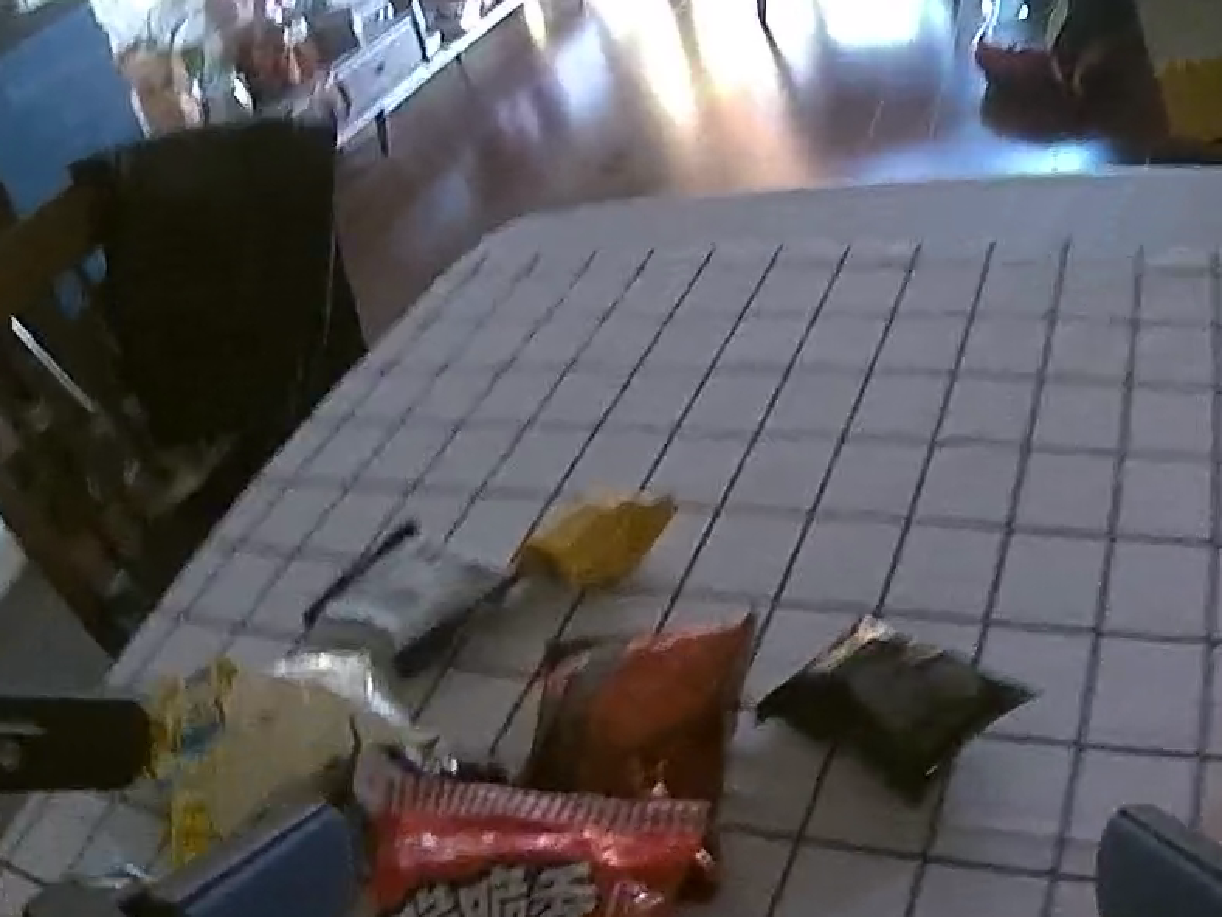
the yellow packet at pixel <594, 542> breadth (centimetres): 3.7
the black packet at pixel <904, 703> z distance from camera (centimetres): 33.6
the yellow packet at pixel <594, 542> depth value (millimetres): 437
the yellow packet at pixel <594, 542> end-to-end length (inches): 2.1
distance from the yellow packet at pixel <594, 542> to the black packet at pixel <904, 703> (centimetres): 15.2
